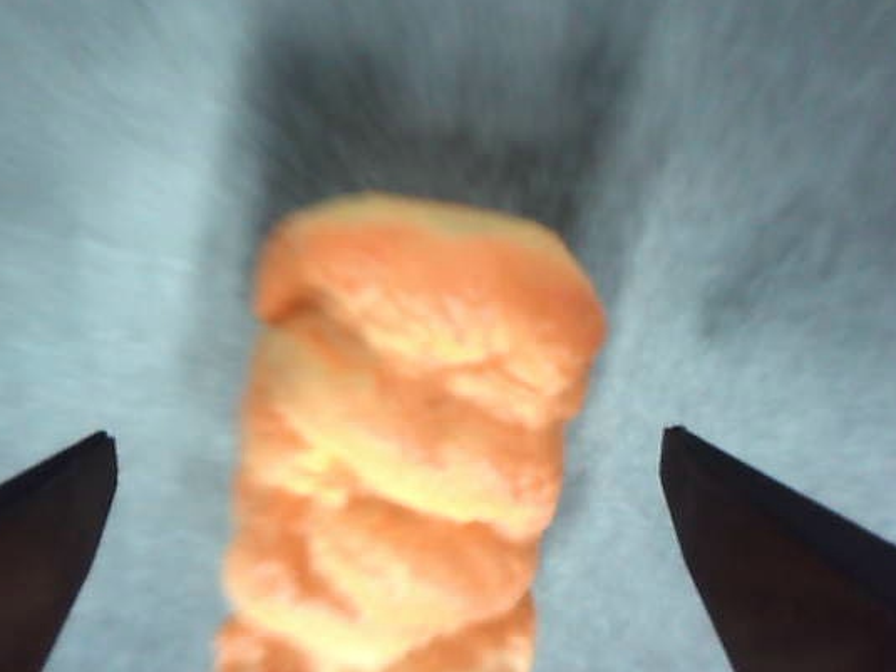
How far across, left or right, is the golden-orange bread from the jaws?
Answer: 2 mm right
